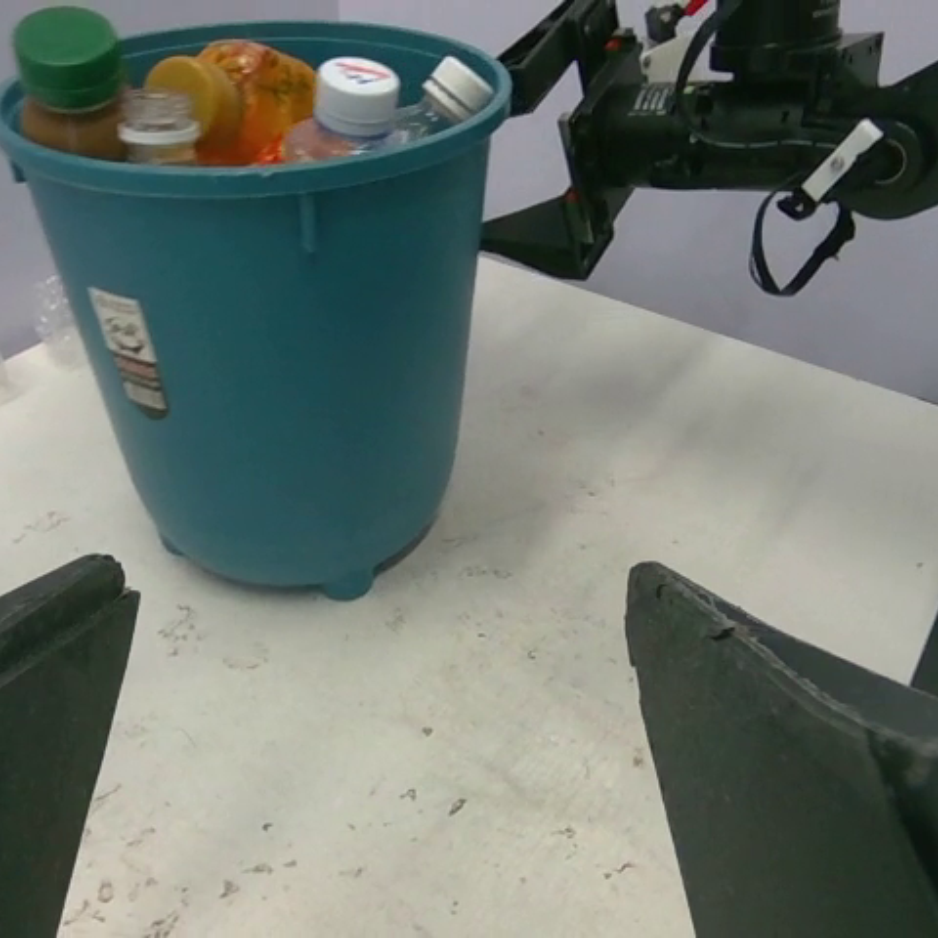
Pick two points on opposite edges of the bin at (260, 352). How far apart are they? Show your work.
Physical span ≈ 20.0 cm
Edges: (56, 264), (469, 328)
Span in pixels = sqrt((469 - 56)^2 + (328 - 264)^2) = 418 px
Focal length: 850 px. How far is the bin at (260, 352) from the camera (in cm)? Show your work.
Distance from the camera = focal length * physical span / span in pixels = 850 * 20.0 / 418 = 40.7 cm
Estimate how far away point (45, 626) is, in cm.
11.4
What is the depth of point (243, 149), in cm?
38.4
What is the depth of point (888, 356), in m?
0.726
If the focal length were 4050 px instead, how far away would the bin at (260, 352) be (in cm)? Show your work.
Distance from the camera = focal length * physical span / span in pixels = 4050 * 20.0 / 418 = 193.8 cm
